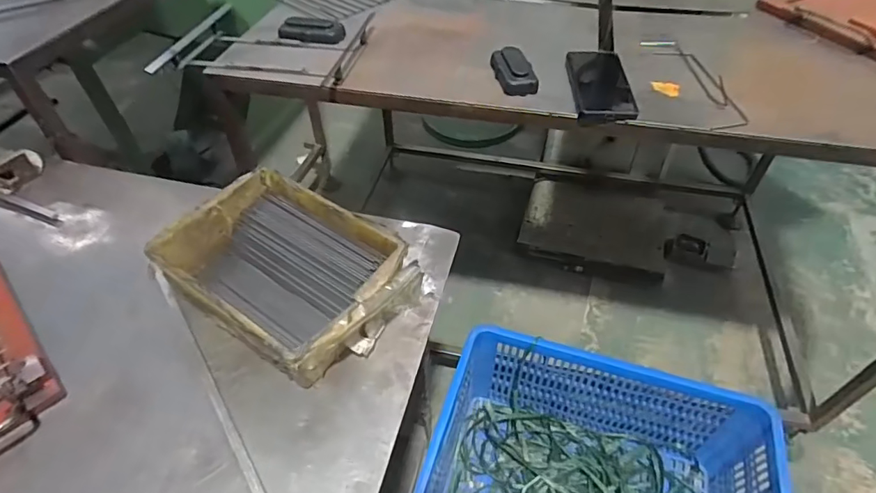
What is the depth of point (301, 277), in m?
0.520
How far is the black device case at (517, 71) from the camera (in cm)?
72.8
